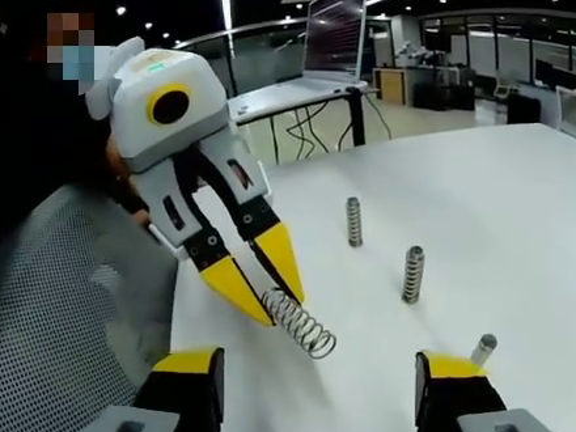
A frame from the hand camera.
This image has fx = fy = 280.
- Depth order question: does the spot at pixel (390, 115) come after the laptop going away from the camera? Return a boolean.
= true
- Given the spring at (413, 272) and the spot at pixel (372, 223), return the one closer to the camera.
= spring at (413, 272)
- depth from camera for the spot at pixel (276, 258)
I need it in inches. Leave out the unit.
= 6.2
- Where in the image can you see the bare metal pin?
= (482, 347)
